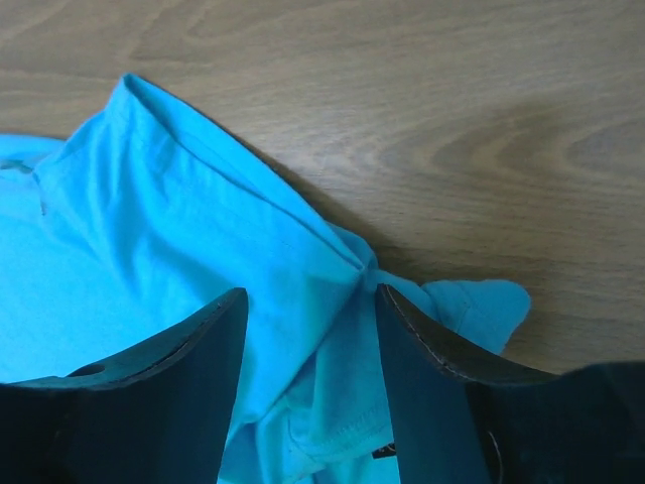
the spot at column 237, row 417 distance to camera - 18.0 cm
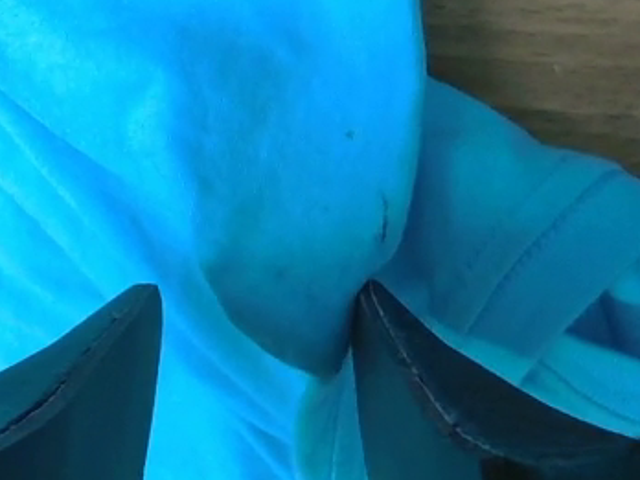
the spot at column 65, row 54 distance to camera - 15.1 cm
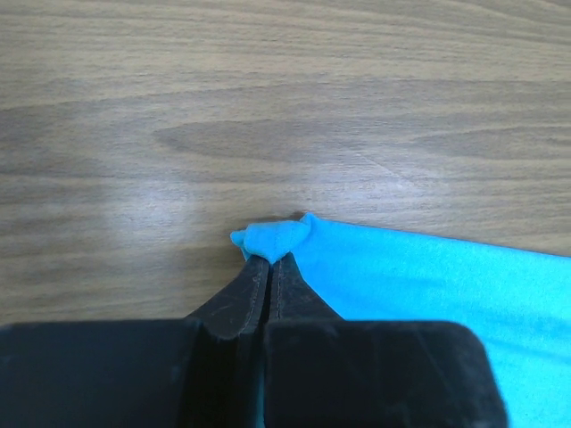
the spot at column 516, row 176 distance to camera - 17.3 cm
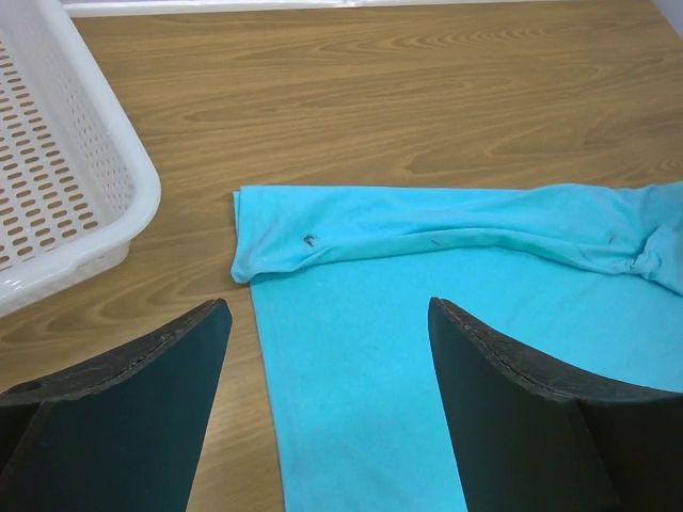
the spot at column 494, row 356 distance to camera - 9.0 cm
